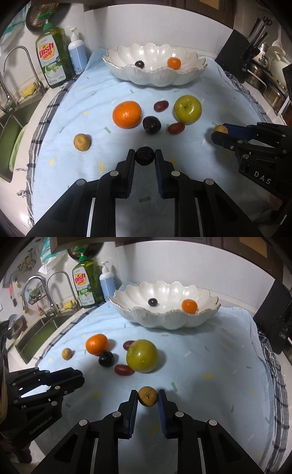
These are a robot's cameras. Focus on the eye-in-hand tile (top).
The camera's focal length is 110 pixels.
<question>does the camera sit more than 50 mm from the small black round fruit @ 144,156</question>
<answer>yep</answer>
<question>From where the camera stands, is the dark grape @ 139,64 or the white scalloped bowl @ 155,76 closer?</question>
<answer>The white scalloped bowl is nearer the lens.</answer>
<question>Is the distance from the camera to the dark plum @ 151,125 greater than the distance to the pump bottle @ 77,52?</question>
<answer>nope</answer>
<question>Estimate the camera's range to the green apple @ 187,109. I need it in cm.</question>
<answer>Looks like 16.0 cm.</answer>
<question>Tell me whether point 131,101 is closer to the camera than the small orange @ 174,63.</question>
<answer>yep</answer>
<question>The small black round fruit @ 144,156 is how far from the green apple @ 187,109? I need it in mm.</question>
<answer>Approximately 97 mm.</answer>
